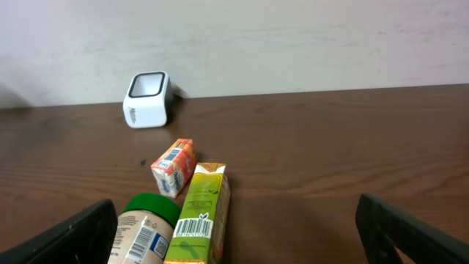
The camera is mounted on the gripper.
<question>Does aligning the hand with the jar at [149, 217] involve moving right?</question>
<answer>no</answer>
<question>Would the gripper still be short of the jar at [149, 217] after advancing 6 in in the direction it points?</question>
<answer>no</answer>
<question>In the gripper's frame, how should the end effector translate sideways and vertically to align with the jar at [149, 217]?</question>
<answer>left: 3.1 in / down: 3.8 in</answer>
